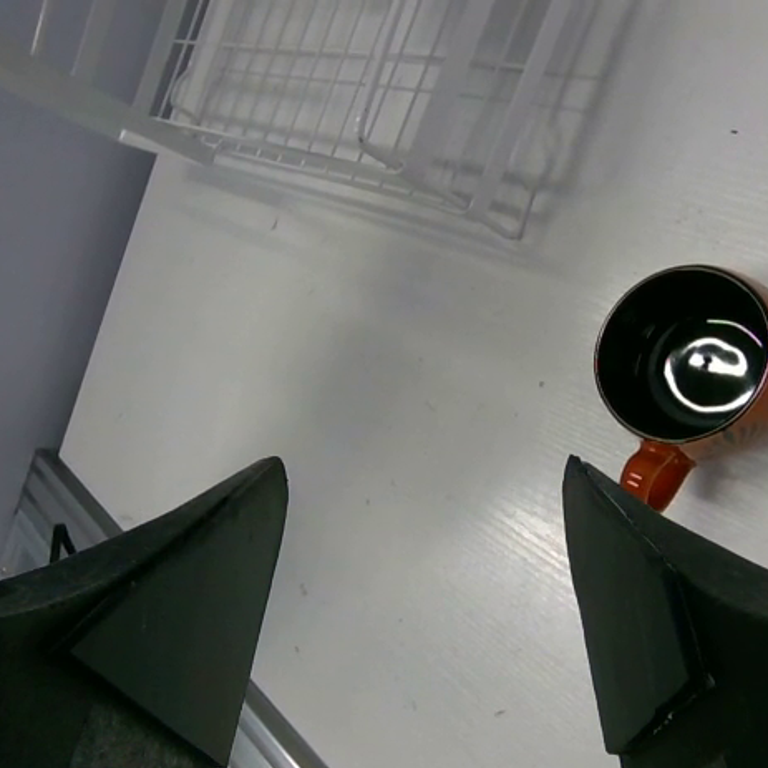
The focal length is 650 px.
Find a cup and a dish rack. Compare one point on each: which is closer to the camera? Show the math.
Cup: at (699, 360), depth ≈ 29.1 cm
Dish rack: at (437, 103), depth ≈ 42.8 cm
Comparison: 29.1 < 42.8
Answer: cup
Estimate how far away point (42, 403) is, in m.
0.694
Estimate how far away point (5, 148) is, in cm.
58.6
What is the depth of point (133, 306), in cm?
62.5
